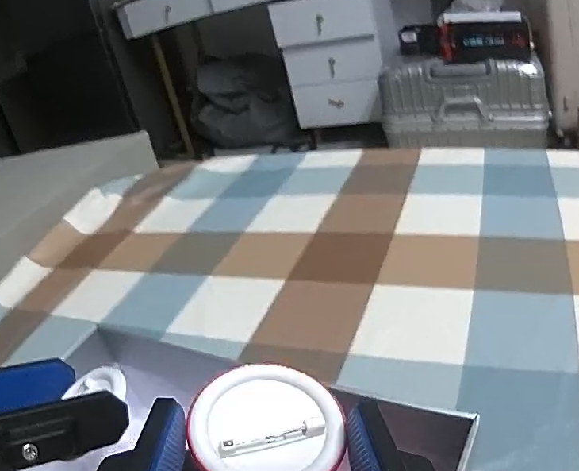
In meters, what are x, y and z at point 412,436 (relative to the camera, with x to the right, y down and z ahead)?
(0.043, 0.068, 0.154)

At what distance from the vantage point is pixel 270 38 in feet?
6.448

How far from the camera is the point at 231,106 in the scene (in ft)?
6.228

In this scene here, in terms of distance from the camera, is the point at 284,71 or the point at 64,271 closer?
the point at 64,271

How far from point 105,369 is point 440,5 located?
1783 millimetres

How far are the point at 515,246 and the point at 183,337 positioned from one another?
0.760ft

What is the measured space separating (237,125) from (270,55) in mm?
365

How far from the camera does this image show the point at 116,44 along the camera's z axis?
69.76 inches

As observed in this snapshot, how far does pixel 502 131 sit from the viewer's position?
122.8cm

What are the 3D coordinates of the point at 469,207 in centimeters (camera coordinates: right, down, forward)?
(14.2, -2.4, 36.8)

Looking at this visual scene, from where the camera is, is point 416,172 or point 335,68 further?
point 335,68

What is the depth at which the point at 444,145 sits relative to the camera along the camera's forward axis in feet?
4.280

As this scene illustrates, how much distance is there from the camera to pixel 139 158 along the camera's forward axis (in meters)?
0.606

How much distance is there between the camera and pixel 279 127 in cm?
181.8

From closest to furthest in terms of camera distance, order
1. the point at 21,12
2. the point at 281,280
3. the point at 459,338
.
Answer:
the point at 459,338, the point at 281,280, the point at 21,12

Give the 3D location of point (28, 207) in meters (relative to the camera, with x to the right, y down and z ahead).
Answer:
(-0.287, -0.036, 0.485)

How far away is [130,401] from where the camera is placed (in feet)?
0.788

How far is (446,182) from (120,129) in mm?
1801

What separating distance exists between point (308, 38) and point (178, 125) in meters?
0.753

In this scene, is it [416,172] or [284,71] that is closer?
[416,172]

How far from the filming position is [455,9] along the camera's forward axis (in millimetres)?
1385

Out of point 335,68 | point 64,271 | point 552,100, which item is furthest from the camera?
point 335,68

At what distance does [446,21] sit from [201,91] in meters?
1.057
